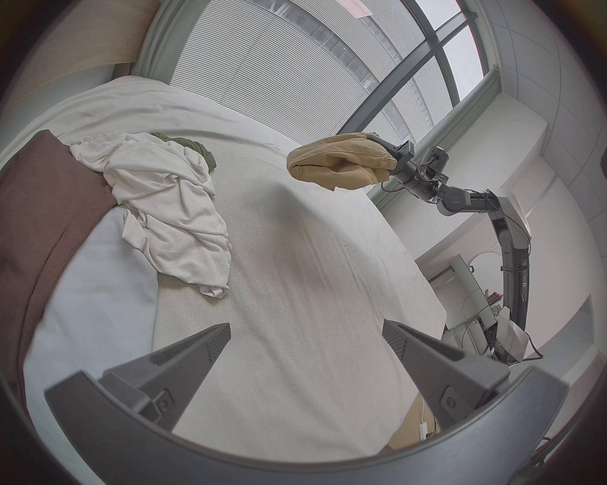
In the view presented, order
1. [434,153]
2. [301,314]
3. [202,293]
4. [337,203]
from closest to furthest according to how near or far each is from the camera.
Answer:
1. [202,293]
2. [301,314]
3. [434,153]
4. [337,203]

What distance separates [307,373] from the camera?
0.182 metres

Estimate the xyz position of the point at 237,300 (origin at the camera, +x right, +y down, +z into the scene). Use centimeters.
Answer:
(-8.5, 7.4, 19.6)

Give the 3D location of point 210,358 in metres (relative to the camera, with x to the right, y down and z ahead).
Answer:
(-0.047, 0.058, 0.065)

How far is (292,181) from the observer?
0.528 metres

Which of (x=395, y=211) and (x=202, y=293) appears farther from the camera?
(x=395, y=211)

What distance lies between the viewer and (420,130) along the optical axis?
4.136ft

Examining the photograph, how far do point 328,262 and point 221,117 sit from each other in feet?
2.402

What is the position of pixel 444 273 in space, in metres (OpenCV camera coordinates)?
(1.894, 0.407, 1.739)

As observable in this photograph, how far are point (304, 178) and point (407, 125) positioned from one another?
173.3cm

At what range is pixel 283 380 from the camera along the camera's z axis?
16.0 cm

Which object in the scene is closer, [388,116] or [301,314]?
[301,314]

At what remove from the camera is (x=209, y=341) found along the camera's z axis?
67mm

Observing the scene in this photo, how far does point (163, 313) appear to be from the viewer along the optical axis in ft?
0.428

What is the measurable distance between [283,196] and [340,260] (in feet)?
0.723

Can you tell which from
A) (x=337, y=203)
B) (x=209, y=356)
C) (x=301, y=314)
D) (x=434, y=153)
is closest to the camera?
(x=209, y=356)

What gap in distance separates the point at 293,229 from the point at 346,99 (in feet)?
4.443

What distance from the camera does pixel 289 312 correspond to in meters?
0.232

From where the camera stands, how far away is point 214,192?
26.4 cm

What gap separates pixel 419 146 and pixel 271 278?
1979 millimetres

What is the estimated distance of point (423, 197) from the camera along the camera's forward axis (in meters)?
0.345

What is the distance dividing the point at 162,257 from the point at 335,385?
28.1cm

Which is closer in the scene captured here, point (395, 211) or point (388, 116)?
point (388, 116)
